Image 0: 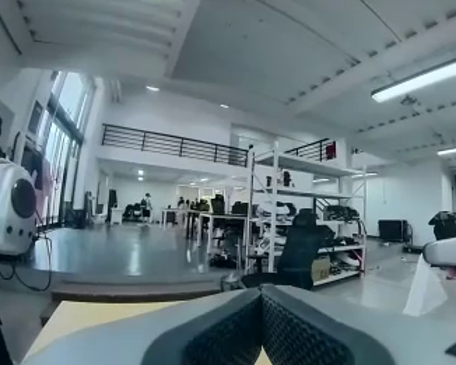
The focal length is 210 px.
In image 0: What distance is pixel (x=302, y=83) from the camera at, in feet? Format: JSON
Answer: {"value_ft": 8.3}
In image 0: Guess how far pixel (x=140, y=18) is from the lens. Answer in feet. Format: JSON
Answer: {"value_ft": 5.6}
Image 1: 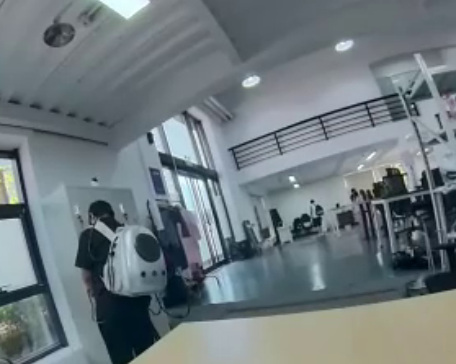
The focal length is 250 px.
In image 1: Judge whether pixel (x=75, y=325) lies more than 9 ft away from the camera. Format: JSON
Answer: {"value": false}
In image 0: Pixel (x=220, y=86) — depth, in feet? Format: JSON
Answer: {"value_ft": 8.8}
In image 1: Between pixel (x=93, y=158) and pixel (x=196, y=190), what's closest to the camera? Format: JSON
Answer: {"value": "pixel (x=93, y=158)"}
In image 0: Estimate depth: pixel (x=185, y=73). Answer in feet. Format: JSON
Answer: {"value_ft": 8.1}
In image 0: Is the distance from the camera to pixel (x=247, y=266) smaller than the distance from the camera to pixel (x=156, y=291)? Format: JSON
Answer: {"value": false}
